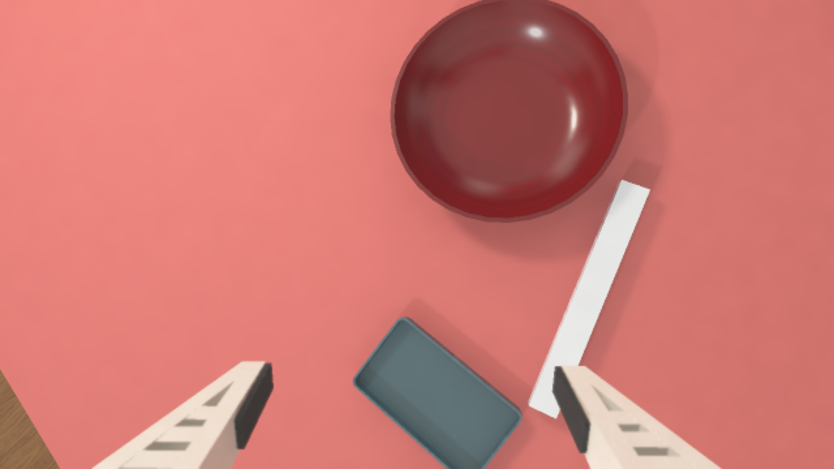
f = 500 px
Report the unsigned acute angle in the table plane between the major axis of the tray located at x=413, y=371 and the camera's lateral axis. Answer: Around 38 deg.
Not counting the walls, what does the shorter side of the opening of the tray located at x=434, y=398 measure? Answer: Around 57 mm.
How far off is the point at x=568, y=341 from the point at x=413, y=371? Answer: Around 108 mm.
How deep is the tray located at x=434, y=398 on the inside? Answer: Around 10 mm.
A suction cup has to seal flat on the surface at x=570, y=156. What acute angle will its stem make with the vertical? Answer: Around 32 deg.
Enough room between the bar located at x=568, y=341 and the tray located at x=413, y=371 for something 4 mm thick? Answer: Yes.
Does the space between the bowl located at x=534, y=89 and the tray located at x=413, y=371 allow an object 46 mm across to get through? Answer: Yes.
